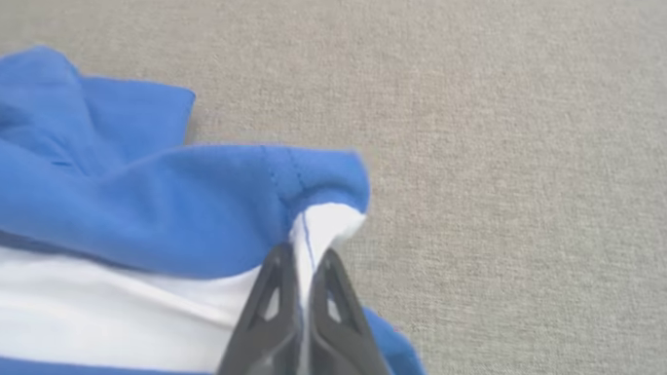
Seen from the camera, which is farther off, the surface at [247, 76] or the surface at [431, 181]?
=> The surface at [247, 76].
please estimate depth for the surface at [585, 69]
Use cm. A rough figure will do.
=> 32 centimetres.
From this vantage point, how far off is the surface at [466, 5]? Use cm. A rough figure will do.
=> 36 centimetres.
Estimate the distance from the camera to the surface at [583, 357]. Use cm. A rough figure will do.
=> 21 centimetres.
